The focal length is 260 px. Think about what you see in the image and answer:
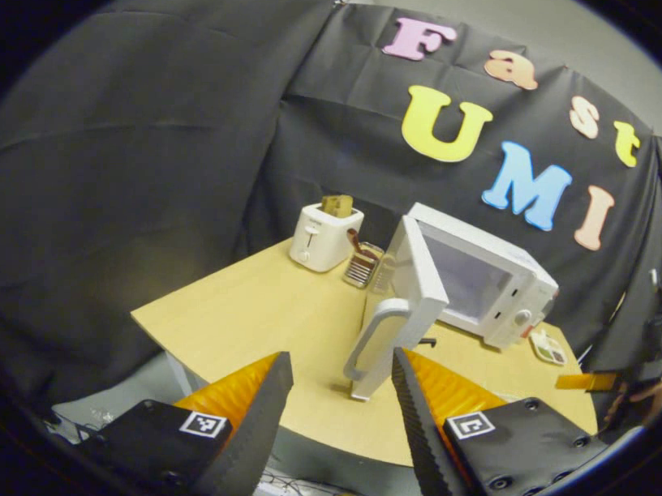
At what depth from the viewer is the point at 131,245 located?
625 millimetres

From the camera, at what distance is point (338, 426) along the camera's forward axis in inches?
11.59

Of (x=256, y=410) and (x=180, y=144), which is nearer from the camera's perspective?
(x=256, y=410)

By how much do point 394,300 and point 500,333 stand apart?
1.589 ft

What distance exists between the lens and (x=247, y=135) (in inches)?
34.24

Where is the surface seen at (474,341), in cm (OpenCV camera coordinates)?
(39.3, 29.8, 59.4)

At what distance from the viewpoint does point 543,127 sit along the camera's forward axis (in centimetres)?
69.1

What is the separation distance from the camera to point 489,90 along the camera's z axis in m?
0.73

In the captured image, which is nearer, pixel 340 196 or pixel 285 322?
pixel 285 322

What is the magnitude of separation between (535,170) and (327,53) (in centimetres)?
107.0

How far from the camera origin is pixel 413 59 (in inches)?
30.59

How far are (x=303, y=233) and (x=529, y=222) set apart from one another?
93.5 cm

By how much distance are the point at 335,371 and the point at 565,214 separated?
3.803ft

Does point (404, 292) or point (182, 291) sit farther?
point (182, 291)

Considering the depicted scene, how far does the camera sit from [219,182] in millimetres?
874

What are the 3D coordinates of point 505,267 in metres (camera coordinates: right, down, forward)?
(0.409, 0.055, 0.510)

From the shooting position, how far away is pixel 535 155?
756mm

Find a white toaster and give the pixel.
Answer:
[324,234]
